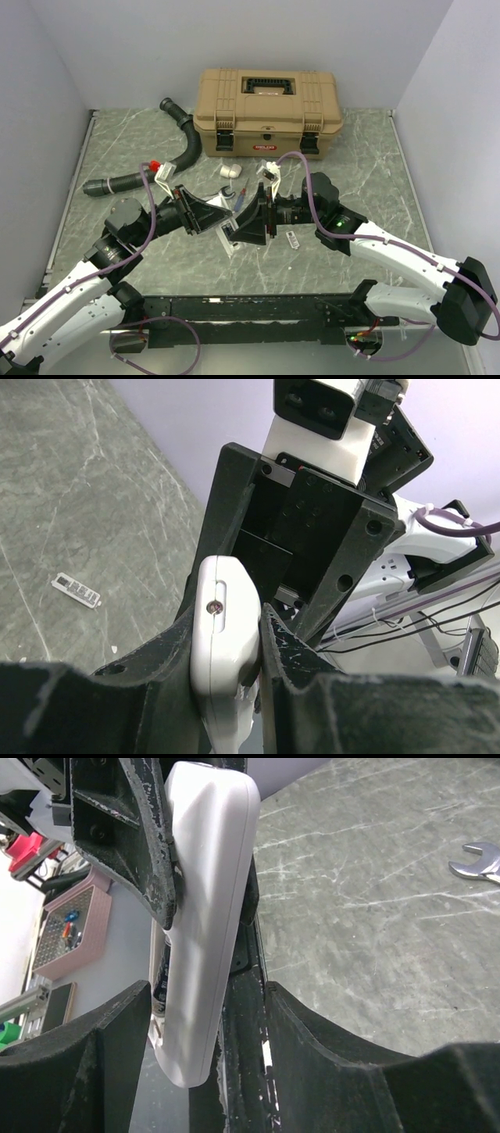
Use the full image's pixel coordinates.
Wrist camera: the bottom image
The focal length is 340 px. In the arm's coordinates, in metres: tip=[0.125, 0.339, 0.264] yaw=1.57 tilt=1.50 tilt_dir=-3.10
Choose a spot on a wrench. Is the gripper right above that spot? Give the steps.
Wrench: at (499, 875)
Spot straight below the gripper: (206, 986)
Error right in the image: about 0.186 m
Error up in the image: about 0.182 m
Image right, in the arm's axes = (cos(yaw), sin(yaw)) = (cos(1.57), sin(1.57)) = (0.001, 1.000)
Image up, in the arm's axes = (-sin(yaw), cos(yaw)) = (-1.000, 0.001)
Move = error right * image right + error up * image up = 0.186 * (0.001, 1.000) + 0.182 * (-1.000, 0.001) = (-0.182, 0.186) m
Target = tip + move = (0.125, 0.339) + (-0.182, 0.186) = (-0.057, 0.525) m
Distance to move = sqrt((-0.182)^2 + 0.186^2) = 0.260 m
Lined up (within 0.02 m)? 0.260 >= 0.02, so no
